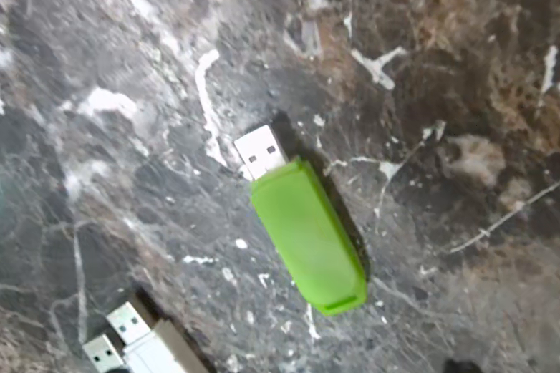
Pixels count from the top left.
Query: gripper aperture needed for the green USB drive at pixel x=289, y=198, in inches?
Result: Maybe 0.8 in.
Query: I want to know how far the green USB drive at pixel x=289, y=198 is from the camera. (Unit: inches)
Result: Estimated at 5.2 in.
